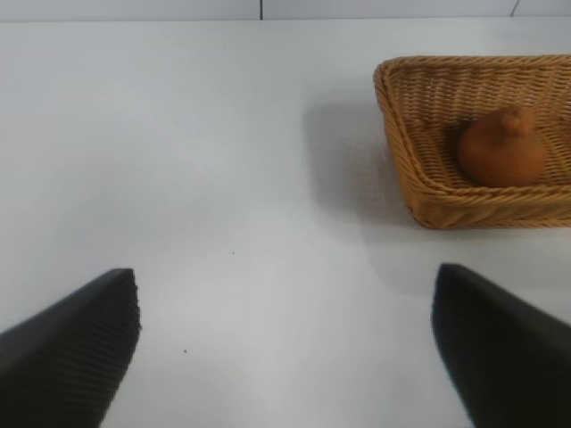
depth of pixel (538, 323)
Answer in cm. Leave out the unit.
8.7
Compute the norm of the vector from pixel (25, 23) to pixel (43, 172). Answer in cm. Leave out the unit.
29.2
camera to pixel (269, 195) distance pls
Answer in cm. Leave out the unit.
47.3
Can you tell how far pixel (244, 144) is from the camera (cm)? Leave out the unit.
51.7
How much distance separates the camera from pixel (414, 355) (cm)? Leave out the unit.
37.7
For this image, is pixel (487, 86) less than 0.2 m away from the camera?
No.
